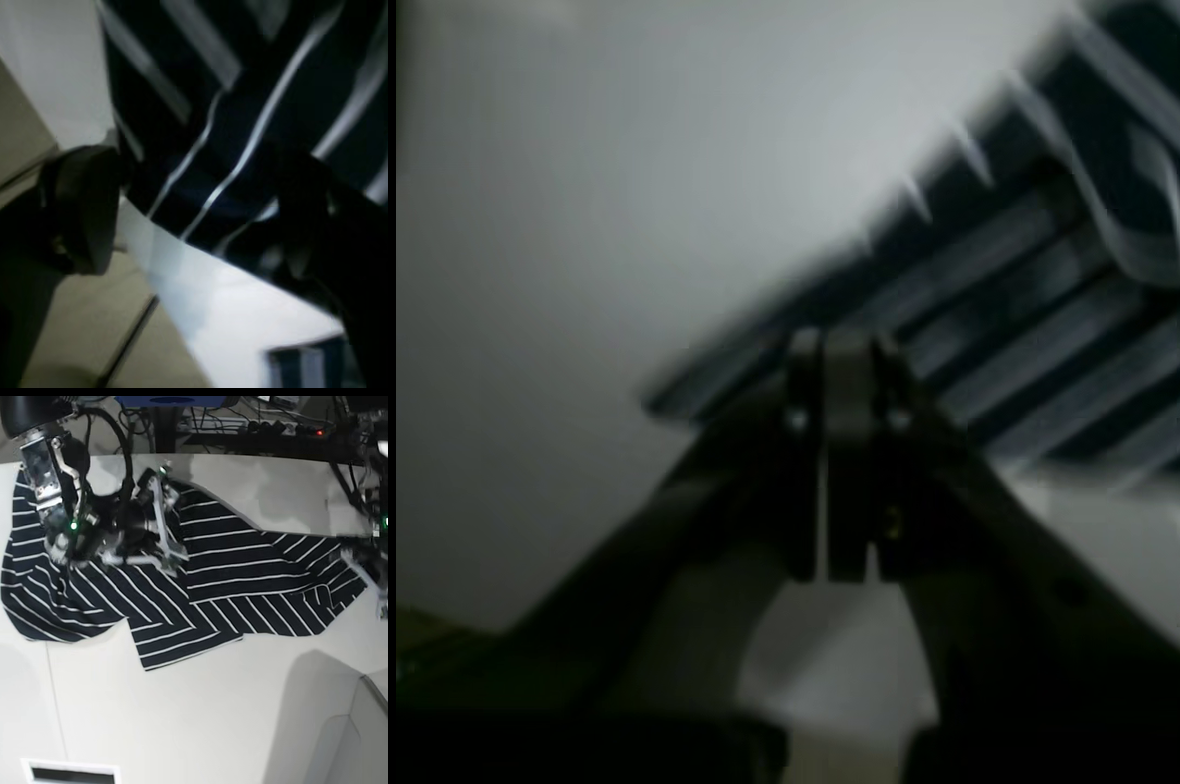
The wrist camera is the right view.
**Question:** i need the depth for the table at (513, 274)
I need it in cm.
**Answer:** 35.3 centimeters

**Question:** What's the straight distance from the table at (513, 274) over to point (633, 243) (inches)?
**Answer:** 3.5 inches

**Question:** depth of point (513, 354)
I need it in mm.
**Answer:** 353 millimeters

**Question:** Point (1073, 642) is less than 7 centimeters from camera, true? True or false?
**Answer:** true

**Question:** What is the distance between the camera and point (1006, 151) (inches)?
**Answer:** 9.1 inches

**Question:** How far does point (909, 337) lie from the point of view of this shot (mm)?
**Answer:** 250 millimeters

